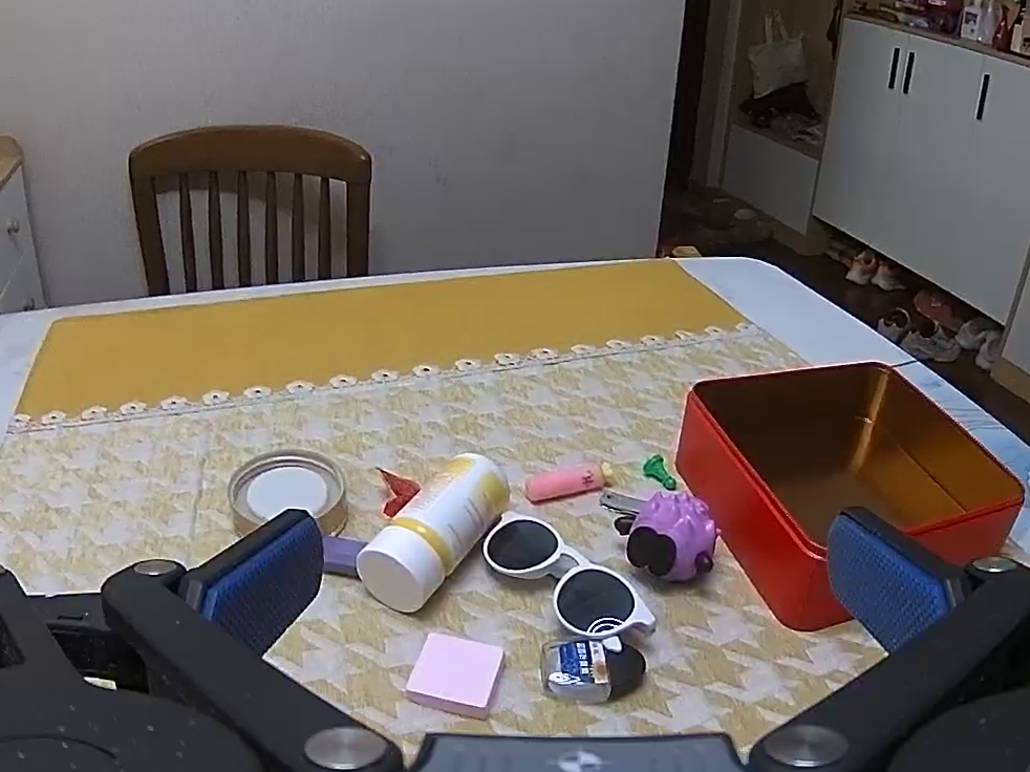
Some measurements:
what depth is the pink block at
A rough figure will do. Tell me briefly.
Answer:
Close to 367mm.
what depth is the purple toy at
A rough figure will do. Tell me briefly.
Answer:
Close to 437mm.
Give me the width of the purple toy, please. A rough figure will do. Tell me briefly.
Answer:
Maybe 50mm.
